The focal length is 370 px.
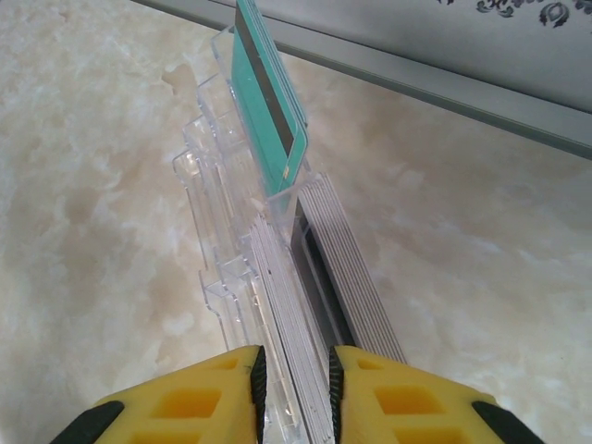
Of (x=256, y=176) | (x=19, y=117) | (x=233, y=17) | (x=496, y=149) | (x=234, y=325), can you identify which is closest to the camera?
(x=496, y=149)

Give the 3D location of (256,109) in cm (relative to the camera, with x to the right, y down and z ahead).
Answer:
(-1.8, -5.4, 16.9)

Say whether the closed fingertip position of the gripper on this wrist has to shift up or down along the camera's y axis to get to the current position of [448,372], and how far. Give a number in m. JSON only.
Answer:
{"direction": "down", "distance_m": 0.044}

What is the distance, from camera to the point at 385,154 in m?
0.242

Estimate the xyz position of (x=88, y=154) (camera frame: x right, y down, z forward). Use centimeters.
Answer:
(-19.5, -6.8, 33.9)

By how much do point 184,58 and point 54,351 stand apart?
0.273m

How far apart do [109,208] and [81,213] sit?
3.2 cm

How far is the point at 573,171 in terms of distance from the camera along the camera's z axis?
20.1 cm

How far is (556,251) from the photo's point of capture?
0.636 ft

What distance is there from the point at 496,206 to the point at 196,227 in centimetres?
20.3

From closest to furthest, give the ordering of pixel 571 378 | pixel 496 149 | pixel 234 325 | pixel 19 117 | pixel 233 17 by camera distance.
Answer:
pixel 571 378, pixel 496 149, pixel 234 325, pixel 233 17, pixel 19 117

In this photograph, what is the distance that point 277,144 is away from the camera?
0.156 metres

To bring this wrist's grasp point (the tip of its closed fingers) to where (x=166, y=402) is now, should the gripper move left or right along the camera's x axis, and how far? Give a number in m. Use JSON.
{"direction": "left", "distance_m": 0.025}

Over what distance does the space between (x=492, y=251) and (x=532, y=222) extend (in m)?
0.027

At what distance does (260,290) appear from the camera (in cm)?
24.4

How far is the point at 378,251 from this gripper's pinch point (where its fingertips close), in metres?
0.143

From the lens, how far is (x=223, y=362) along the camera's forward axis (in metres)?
0.081

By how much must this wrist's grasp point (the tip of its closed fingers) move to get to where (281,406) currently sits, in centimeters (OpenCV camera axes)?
(-0.9, 7.4, 12.5)

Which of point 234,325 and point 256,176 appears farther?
point 256,176

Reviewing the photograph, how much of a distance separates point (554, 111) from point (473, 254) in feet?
0.329

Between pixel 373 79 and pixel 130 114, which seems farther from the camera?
pixel 130 114

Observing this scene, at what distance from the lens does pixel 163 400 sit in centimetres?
6.8

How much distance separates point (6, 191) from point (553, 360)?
47.4 centimetres

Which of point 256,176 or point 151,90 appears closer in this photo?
point 256,176

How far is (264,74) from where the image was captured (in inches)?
6.12

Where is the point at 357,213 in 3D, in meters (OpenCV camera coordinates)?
(0.040, -0.008, 0.236)

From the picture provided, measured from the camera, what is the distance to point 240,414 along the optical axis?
68mm
